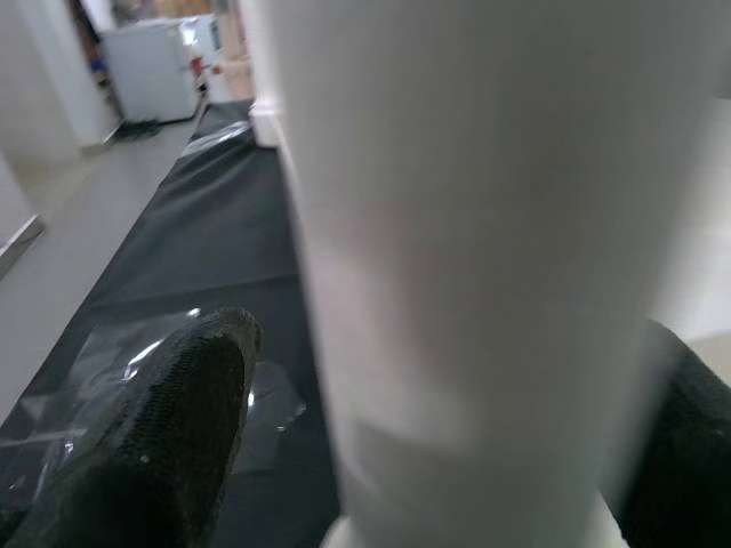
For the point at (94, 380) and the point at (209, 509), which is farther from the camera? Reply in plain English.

Of the pair the point at (94, 380) and the point at (209, 509), the one farther out is the point at (94, 380).

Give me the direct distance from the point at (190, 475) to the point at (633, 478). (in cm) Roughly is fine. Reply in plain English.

The 3D distance between the point at (190, 475) and the point at (633, 478) comes to 7 cm.

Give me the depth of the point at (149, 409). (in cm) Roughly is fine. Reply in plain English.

Seen from the camera, the point at (149, 409) lies at a depth of 6 cm.

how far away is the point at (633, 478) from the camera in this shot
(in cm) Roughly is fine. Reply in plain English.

In this image, the depth of the point at (633, 478) is roughly 7 cm.

